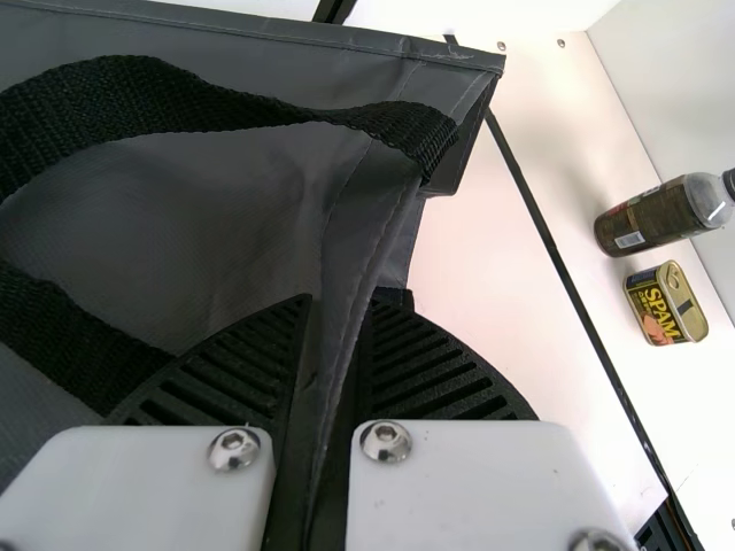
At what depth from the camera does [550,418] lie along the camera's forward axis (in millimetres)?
461

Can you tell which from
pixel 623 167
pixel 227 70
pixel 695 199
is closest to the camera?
pixel 227 70

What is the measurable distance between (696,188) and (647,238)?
7.5cm

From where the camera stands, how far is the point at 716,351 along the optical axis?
628 millimetres

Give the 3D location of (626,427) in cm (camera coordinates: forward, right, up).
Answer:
(50.5, 29.5, -18.1)

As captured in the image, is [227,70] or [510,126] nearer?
[227,70]

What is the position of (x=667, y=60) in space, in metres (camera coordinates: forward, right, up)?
(0.636, 0.431, 0.299)

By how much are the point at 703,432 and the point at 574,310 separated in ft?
0.817

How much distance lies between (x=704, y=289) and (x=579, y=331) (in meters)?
0.297

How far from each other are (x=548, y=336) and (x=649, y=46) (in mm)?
484

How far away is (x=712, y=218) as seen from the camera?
47.3cm

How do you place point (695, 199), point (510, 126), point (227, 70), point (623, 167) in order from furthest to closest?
point (623, 167)
point (510, 126)
point (695, 199)
point (227, 70)

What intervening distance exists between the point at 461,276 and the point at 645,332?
0.936 feet

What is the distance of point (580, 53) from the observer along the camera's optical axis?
27.21 inches

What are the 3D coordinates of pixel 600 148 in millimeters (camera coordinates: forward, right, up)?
(640, 334, 173)

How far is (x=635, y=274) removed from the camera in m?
0.576

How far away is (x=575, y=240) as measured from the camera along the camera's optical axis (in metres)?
0.558

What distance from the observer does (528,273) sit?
1.653 ft

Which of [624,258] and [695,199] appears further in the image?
[624,258]

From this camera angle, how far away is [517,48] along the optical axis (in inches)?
24.26

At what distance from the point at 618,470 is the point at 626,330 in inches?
6.58

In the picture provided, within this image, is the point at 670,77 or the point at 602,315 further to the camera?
the point at 670,77

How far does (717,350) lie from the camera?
0.630m
